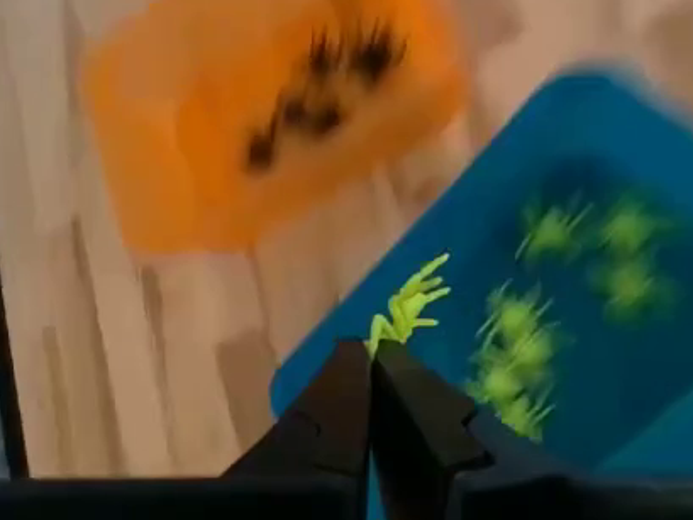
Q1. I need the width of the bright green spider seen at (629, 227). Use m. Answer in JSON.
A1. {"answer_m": 0.019}

